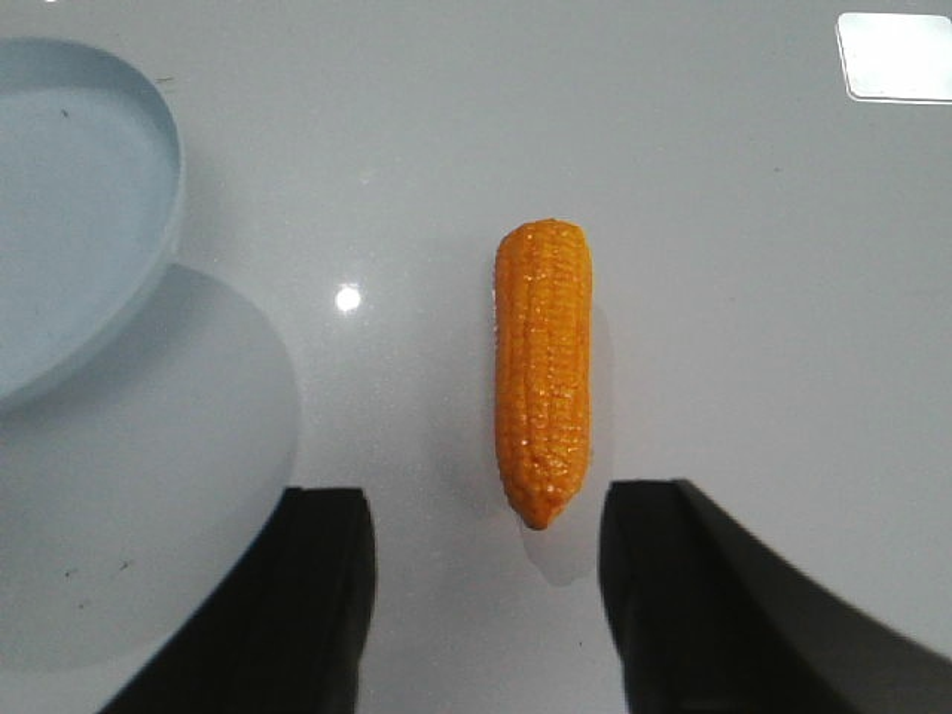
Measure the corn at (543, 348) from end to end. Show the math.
Actual span: about 13.2 cm
Opposite edges: (543, 220), (543, 527)
Span in the image = 527 - 220 = 307 px
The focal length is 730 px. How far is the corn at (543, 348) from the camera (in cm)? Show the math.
Distance = focal length * actual span / span in the image = 730 * 13.2 / 307 = 31.4 cm
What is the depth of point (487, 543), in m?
0.306
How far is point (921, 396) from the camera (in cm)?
32.7
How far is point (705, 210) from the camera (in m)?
0.378
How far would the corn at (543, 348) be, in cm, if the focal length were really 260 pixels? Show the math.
Distance = focal length * actual span / span in the image = 260 * 13.2 / 307 = 11.2 cm
